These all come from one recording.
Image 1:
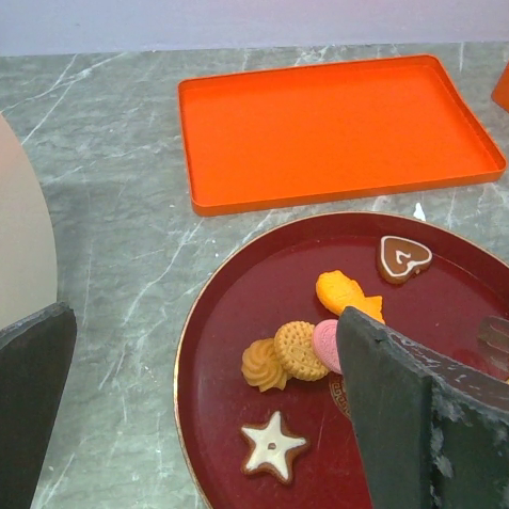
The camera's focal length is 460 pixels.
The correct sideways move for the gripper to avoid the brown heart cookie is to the left.
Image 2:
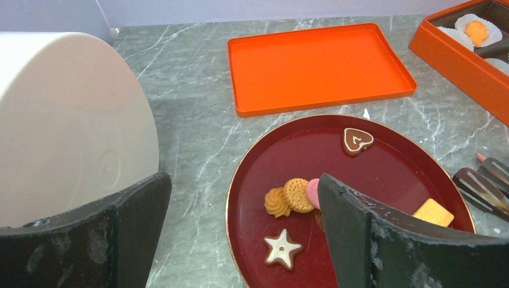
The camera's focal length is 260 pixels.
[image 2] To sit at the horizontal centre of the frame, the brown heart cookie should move left.
